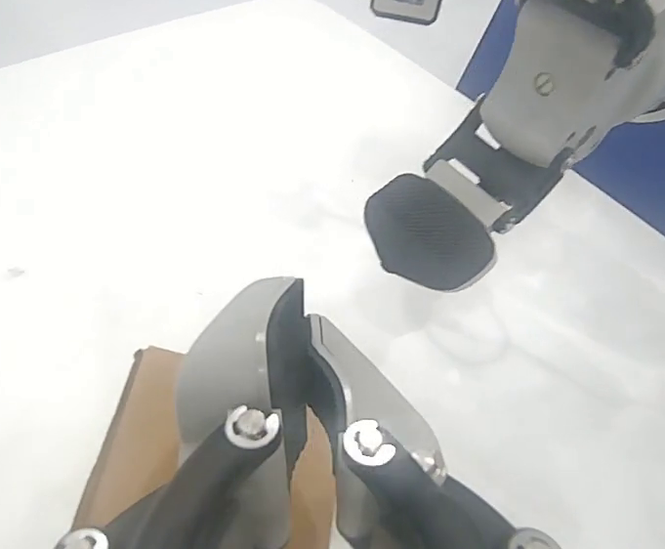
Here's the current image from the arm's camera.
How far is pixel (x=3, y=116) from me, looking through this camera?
335 millimetres
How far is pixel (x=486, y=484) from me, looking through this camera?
264 millimetres
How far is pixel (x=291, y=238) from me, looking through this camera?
338 millimetres
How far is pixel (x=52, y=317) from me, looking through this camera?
250 millimetres
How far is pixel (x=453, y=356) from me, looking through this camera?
315 millimetres
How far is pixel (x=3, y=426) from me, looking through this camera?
208 millimetres
